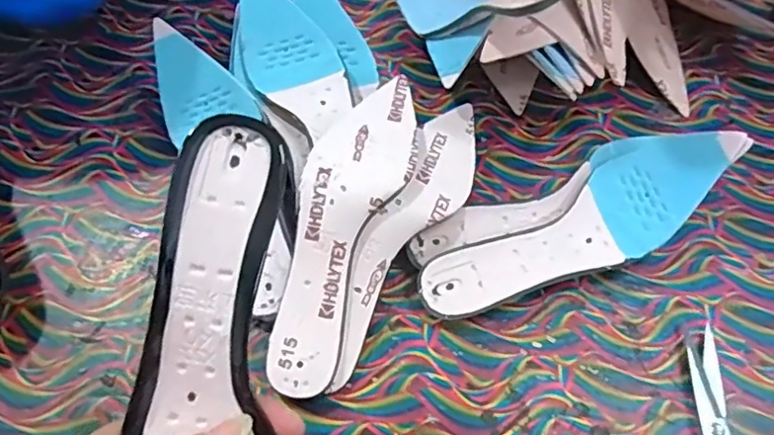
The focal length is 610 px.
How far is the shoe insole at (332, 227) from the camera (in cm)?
45.0
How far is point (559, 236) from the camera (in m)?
0.43
